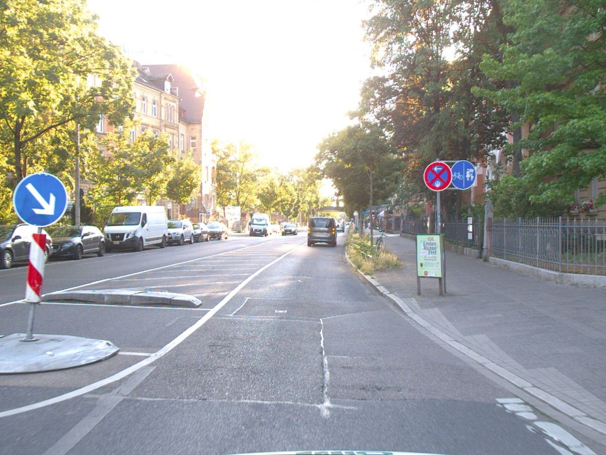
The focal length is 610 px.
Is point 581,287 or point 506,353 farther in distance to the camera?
point 581,287

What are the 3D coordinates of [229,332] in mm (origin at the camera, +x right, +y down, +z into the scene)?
(-1099, 1499, 9181)

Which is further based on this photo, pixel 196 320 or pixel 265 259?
pixel 265 259

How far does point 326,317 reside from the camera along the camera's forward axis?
36.1 ft

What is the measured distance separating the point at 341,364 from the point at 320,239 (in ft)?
107

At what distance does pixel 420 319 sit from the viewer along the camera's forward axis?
10967mm

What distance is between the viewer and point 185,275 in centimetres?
1815

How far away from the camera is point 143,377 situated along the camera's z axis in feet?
20.9

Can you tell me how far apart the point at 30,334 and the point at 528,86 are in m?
13.0

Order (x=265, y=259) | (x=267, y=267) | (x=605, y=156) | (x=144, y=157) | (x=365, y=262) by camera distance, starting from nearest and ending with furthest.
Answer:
(x=605, y=156)
(x=365, y=262)
(x=267, y=267)
(x=265, y=259)
(x=144, y=157)

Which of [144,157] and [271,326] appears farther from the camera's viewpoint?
[144,157]

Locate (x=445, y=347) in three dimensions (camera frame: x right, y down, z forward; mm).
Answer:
(1996, 1592, 8509)

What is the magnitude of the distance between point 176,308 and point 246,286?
4474 mm

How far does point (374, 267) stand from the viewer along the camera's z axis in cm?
1999

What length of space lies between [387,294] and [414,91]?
17.4 metres

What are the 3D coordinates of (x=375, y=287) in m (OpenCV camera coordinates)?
(1.89, 1.50, 15.85)

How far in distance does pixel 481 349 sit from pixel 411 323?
93.7 inches

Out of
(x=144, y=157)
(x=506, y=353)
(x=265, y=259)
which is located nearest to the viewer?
(x=506, y=353)

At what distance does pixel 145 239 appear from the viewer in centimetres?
3400

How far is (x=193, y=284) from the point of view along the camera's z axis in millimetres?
15606

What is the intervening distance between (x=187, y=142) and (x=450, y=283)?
2688 inches

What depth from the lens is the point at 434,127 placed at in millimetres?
25360

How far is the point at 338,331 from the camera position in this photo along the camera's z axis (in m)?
9.61
